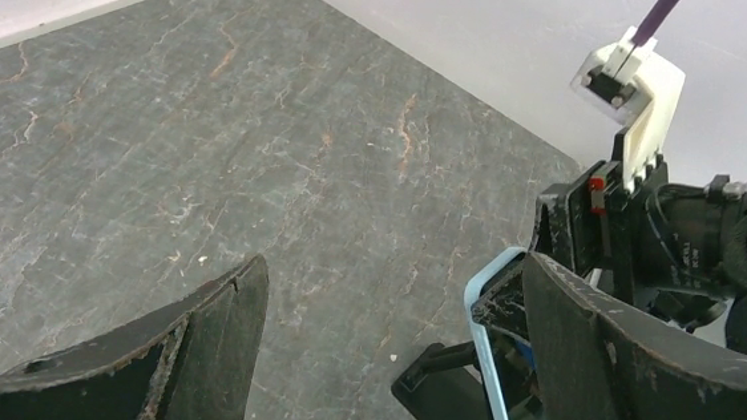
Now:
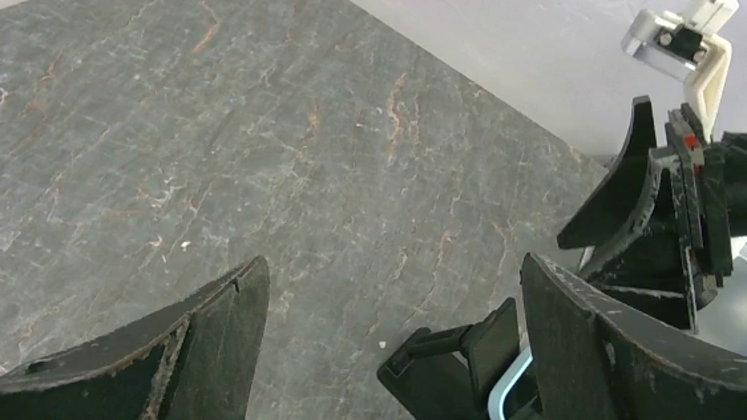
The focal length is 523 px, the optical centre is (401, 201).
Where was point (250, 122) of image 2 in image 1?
[265, 142]
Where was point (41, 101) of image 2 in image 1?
[68, 123]
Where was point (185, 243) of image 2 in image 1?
[202, 258]
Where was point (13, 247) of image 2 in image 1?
[40, 262]
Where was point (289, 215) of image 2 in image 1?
[302, 232]
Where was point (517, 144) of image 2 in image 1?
[526, 162]
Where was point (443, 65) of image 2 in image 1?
[453, 86]
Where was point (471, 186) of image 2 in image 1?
[480, 203]
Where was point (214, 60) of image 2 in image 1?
[231, 83]
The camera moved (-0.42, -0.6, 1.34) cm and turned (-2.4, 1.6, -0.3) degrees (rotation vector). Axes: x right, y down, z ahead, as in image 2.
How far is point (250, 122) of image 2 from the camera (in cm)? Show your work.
Match in image 1: (265, 142)
Lens distortion: small
With the camera's turn undone = (265, 142) rotated by (2.4, -1.6, 0.3) degrees = (249, 118)
Shift in y = 118 - 122 = -4 px, too small to triangulate
Depth ~ 59.5 cm
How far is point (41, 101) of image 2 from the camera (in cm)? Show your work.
Match in image 1: (68, 123)
Lens distortion: small
With the camera's turn undone = (68, 123) rotated by (2.4, -1.6, 0.3) degrees = (45, 97)
Shift in x = 45 - 41 = 4 px, too small to triangulate
Depth ~ 51.5 cm
